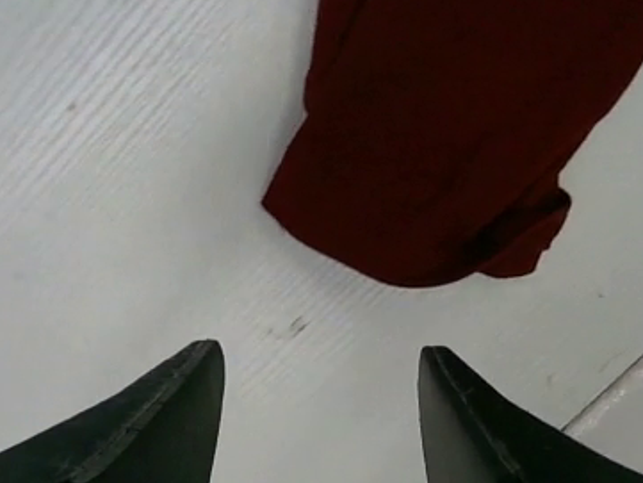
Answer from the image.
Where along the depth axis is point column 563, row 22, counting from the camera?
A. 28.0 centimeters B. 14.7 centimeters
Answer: A
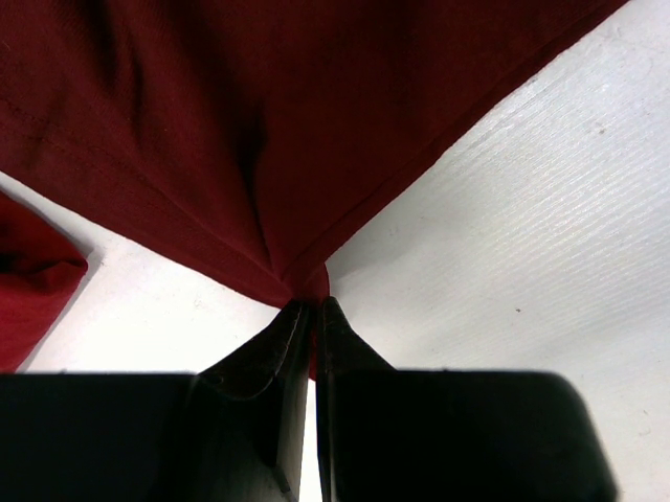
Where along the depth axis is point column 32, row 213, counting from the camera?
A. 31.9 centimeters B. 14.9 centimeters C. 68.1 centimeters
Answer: B
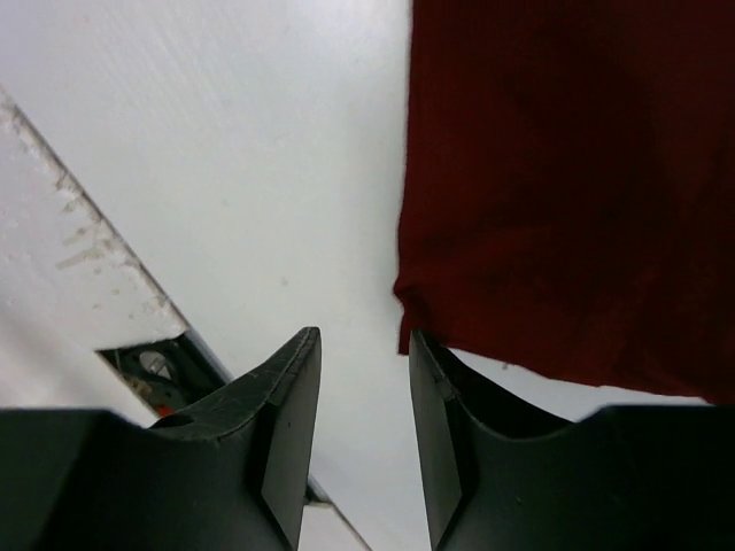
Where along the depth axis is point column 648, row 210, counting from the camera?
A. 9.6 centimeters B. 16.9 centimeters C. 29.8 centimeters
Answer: B
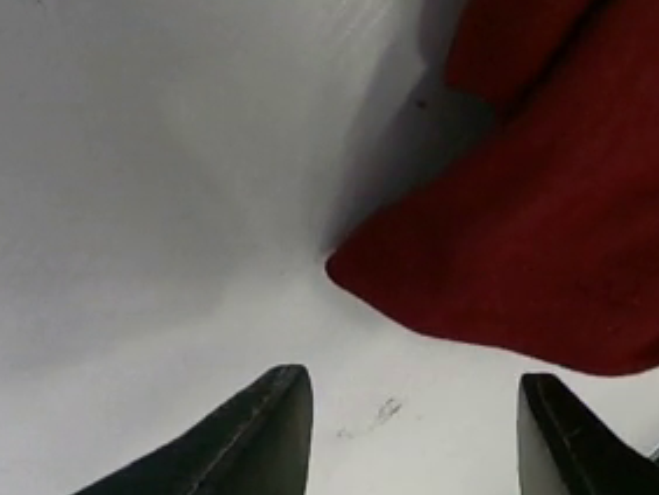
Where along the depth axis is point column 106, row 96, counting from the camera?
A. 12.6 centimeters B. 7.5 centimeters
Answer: A
